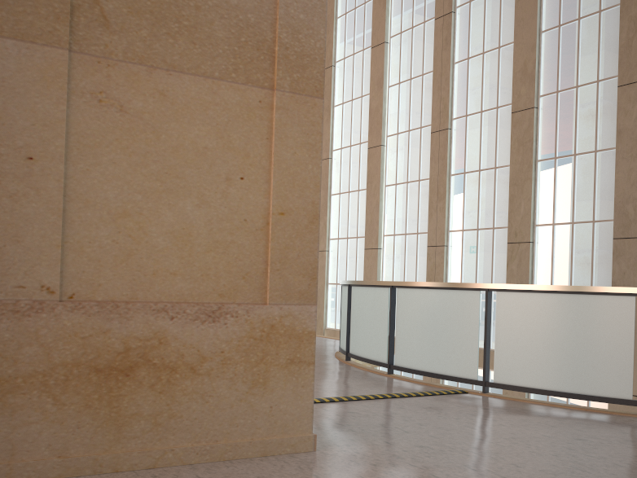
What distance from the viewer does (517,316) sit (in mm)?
11029

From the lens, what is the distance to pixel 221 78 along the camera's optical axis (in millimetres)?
6770

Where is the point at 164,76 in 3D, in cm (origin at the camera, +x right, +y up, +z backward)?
(-136, 144, -648)

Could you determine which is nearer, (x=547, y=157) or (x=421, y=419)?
(x=421, y=419)

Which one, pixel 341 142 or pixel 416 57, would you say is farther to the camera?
pixel 341 142

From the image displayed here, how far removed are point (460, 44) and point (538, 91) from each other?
3691mm

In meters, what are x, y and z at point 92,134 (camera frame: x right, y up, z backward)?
(-1.90, 0.87, -6.13)

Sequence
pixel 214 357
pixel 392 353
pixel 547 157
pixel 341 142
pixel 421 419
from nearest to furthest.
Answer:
pixel 214 357 → pixel 421 419 → pixel 392 353 → pixel 547 157 → pixel 341 142

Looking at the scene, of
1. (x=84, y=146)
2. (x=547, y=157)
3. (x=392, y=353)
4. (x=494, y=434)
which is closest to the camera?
(x=84, y=146)

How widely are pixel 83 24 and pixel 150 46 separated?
58 centimetres

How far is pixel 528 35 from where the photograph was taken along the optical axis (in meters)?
19.2

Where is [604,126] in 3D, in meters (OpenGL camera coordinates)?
(6.76, 2.64, -17.15)

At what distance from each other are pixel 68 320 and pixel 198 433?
61.4 inches

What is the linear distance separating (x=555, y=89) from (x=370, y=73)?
8.55 m

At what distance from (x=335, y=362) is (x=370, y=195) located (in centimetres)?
1058

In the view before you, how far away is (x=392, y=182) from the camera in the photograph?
951 inches

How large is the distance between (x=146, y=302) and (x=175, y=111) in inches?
67.7

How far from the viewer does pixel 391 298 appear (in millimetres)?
13455

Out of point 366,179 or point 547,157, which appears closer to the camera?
point 547,157

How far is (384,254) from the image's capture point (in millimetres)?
24251

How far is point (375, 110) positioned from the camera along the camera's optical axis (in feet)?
82.1

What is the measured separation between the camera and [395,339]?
13.3 m

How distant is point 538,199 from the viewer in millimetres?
18723
